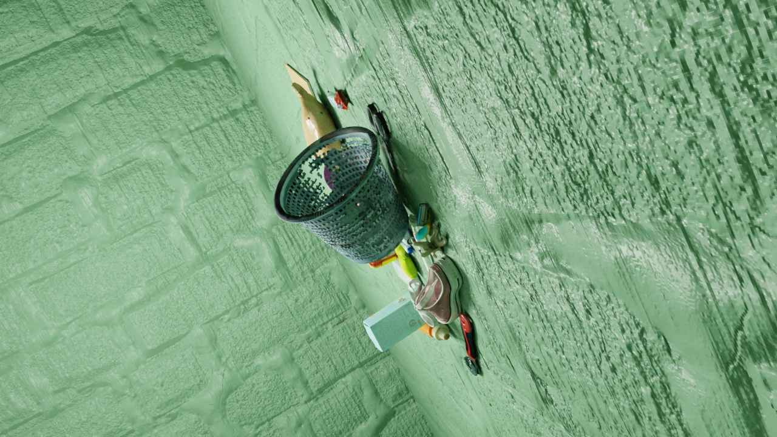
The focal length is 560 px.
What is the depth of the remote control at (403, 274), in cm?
141.8
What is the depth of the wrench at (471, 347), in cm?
119.2
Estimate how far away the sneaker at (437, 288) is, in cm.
108.8
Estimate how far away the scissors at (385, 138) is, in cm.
100.6
